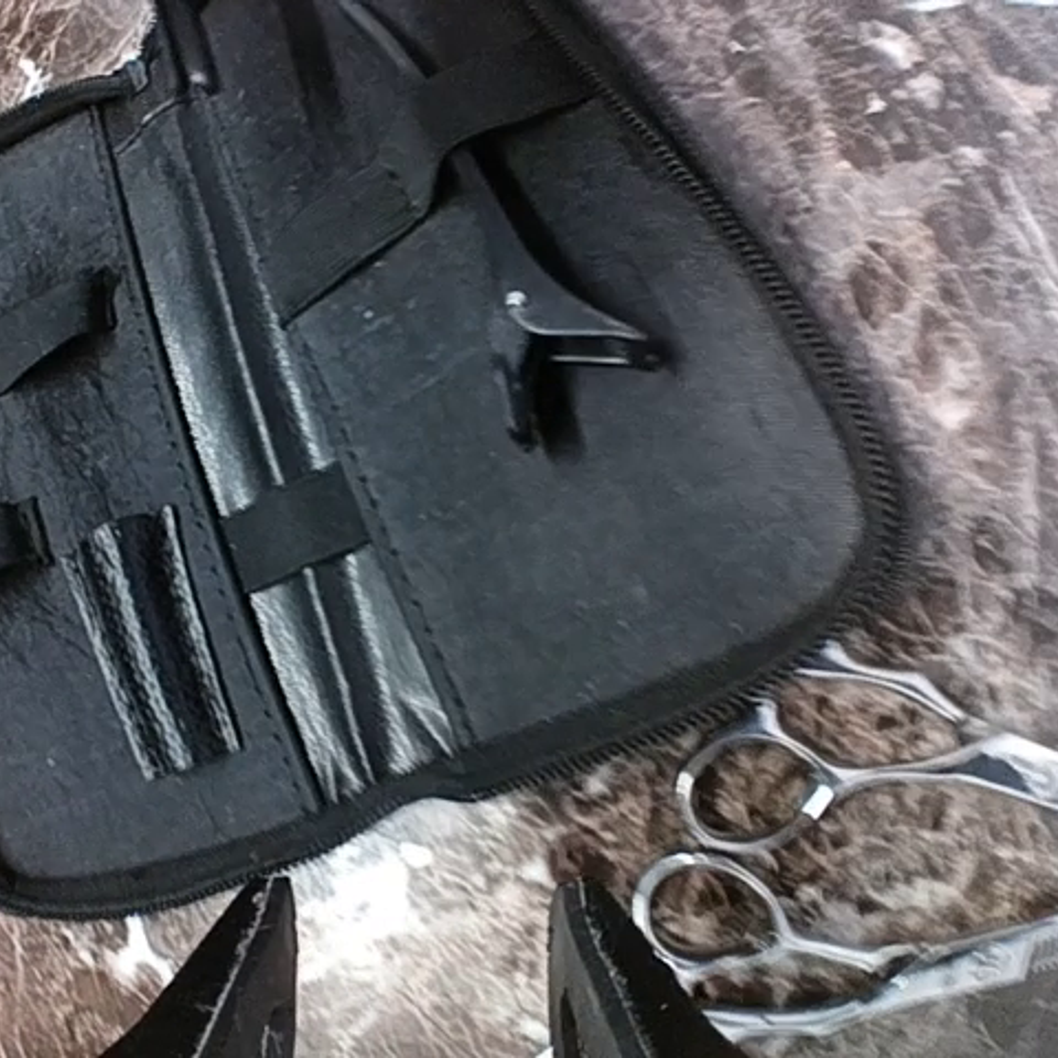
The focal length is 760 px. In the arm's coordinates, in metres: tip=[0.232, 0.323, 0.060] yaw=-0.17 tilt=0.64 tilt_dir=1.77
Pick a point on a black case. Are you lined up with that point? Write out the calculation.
Black case: at (236, 585)
Going straight down, the gripper lands at: (488, 830)
Gap right in the picture ≈ -0.050 m
Gap up in the picture ≈ 0.049 m
Picture right, in the arm's axes = (cos(yaw), sin(yaw)) = (cos(-0.17), sin(-0.17)) = (0.986, -0.169)
Picture up, in the arm's axes = (-sin(yaw), cos(yaw)) = (0.169, 0.986)
Move = gap right × picture right + gap up × picture up = -0.050 × (0.986, -0.169) + 0.049 × (0.169, 0.986) = (-0.041, 0.057) m
New position = tip + move = (0.232, 0.323) + (-0.041, 0.057) = (0.191, 0.380) m
Length of the move = √((-0.041)² + 0.057²) = 0.070 m
Lined up (within 0.02 m)? 0.070 ≥ 0.02, so no
